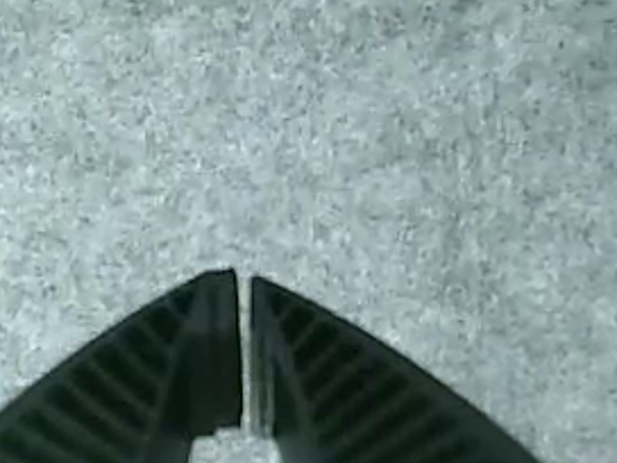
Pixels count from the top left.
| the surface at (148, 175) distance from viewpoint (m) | 0.222 |
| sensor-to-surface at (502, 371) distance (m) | 0.229 |
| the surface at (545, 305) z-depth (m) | 0.222 |
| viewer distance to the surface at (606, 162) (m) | 0.209 |
